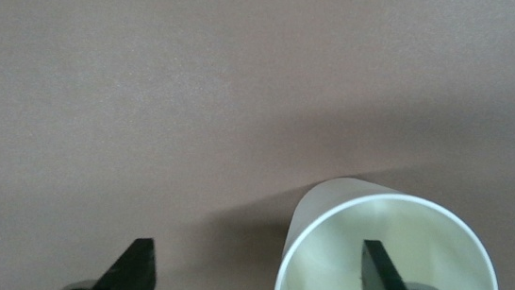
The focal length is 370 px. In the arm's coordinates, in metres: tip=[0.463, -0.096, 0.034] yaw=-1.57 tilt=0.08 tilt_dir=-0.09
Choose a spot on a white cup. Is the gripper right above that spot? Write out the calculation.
White cup: pixel (434, 250)
Spot straight below the gripper: (262, 233)
Offset right in the image ≈ 0.084 m
Offset up in the image ≈ 0.000 m
Image right, in the arm's axes = (cos(yaw), sin(yaw)) = (cos(-1.57), sin(-1.57)) = (0.001, -1.000)
Image up, in the arm's axes = (-sin(yaw), cos(yaw)) = (1.000, 0.001)
Move = offset right × image right + offset up × image up = 0.084 × (0.001, -1.000) + 0.000 × (1.000, 0.001) = (0.000, -0.084) m
New position = tip + move = (0.463, -0.096) + (0.000, -0.084) = (0.463, -0.180) m
Distance to move = √(0.000² + (-0.084)²) = 0.084 m
Lined up (within 0.02 m)? 0.084 ≥ 0.02, so no
